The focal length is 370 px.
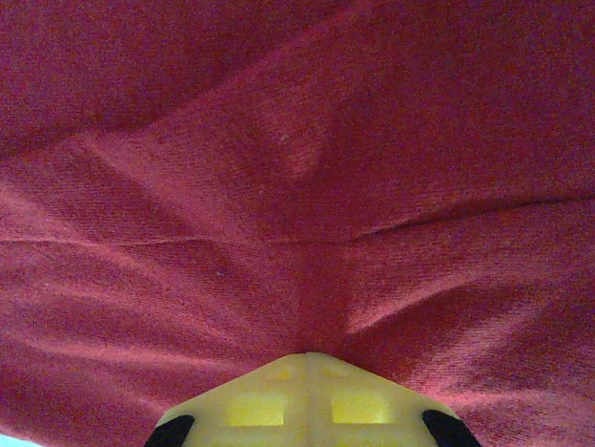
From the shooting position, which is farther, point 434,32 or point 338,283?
point 338,283

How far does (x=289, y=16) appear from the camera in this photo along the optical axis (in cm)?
6.4

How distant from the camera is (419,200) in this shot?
2.82 inches

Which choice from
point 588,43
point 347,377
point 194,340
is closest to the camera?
point 588,43

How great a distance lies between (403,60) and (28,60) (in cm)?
7.7

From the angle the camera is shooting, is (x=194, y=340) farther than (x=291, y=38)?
Yes

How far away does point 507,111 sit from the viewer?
6.2 cm

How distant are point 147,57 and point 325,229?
5.0cm

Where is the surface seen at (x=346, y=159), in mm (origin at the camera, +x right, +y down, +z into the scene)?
(10, -13, 74)

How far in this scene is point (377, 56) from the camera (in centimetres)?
6.4

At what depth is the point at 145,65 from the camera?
7.4cm

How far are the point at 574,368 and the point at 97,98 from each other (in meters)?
0.118

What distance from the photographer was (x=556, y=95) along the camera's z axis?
0.192 ft

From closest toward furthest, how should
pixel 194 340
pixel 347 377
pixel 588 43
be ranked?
1. pixel 588 43
2. pixel 347 377
3. pixel 194 340

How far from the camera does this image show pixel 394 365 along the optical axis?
88mm

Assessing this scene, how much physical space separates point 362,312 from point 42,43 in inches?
3.48

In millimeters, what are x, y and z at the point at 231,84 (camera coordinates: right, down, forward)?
(-13, -26, 70)

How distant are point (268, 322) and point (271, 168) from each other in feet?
0.128

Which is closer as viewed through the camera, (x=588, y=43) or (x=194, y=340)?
(x=588, y=43)

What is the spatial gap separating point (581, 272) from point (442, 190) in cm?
3.3

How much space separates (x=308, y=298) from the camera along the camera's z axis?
0.088 metres

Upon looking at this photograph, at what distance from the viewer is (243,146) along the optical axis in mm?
76

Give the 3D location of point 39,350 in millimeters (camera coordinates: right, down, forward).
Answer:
(-85, 42, 122)
